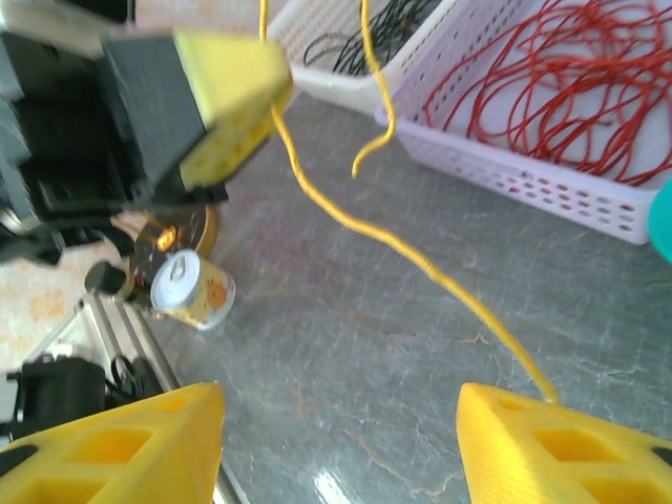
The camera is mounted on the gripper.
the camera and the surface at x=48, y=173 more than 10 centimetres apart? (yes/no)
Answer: yes
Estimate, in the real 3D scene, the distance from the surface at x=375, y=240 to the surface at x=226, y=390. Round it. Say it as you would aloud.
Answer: twenty-two centimetres
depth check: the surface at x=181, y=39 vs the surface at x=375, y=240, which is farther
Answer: the surface at x=375, y=240
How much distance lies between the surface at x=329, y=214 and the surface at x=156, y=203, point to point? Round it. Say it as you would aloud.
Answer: thirty-two centimetres
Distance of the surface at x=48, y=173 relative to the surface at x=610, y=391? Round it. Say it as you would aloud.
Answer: thirty-four centimetres
